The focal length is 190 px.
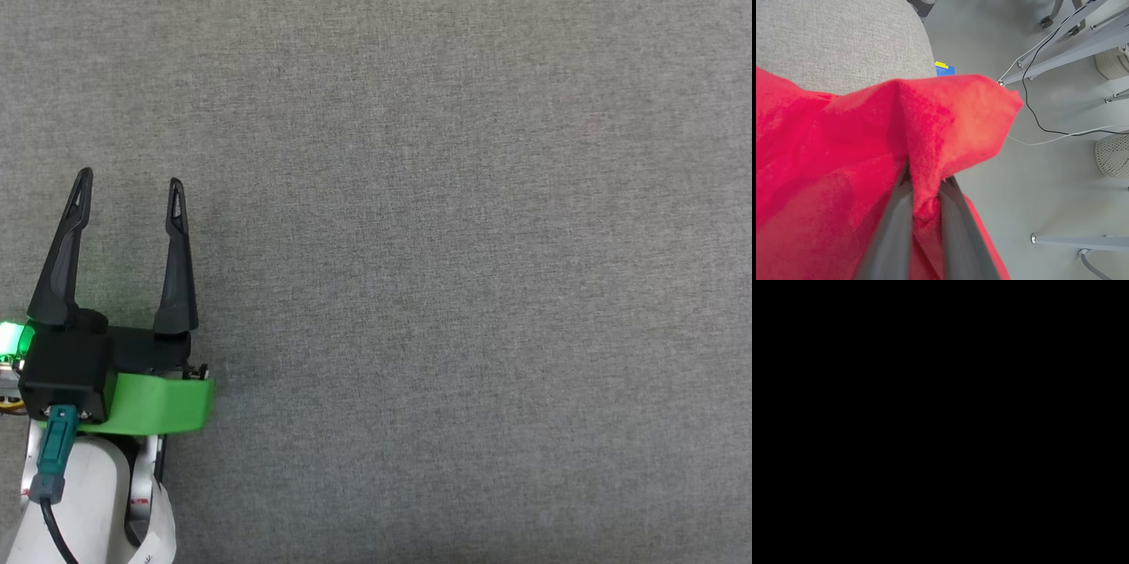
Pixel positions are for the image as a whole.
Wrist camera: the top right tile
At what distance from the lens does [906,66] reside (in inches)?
8.98

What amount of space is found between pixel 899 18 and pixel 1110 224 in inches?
65.26

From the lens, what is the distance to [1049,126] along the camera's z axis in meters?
1.16

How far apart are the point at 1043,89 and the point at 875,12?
1.18 m

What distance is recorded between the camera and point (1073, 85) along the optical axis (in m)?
1.35

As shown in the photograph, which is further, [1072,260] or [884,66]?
[1072,260]

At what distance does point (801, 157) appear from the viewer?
0.12 m

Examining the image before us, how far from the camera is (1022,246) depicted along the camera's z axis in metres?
0.91

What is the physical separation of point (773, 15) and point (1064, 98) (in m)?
1.45

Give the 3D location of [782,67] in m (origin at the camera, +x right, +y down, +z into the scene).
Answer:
(-0.132, -0.061, 0.140)

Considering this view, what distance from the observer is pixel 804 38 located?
157 mm

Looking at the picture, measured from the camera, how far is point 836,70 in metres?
0.17

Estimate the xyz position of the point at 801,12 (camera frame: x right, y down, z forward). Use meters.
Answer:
(-0.134, -0.122, 0.162)

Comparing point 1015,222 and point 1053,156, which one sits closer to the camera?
point 1015,222

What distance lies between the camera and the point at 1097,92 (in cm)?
148.8

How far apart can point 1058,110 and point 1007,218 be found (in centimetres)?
74.1

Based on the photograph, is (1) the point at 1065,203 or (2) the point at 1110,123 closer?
(1) the point at 1065,203
